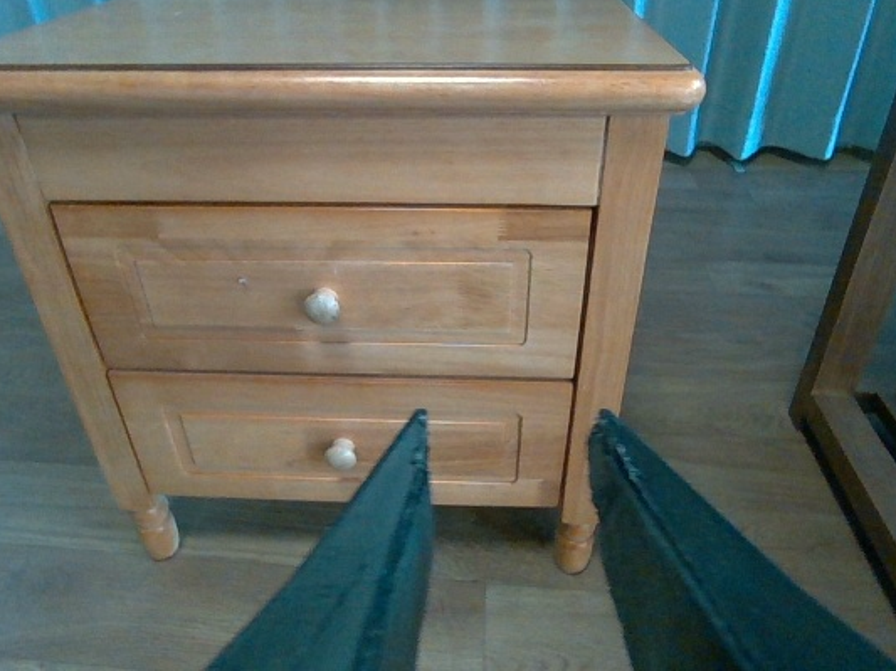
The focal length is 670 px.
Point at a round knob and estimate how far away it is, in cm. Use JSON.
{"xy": [320, 305], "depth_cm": 46.8}
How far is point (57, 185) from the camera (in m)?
0.45
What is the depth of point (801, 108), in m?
1.48
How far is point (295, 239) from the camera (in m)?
0.46
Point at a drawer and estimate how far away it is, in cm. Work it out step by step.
Position in the image: (190, 288)
Opposite edges: (78, 285), (582, 294)
Size in the image = sqrt((582 - 78)^2 + (294 - 285)^2) = 504 px
Real size ≈ 36.8 cm
Depth = focal length * real size / size in the image = 670 * 36.8 / 504 = 48.9 cm
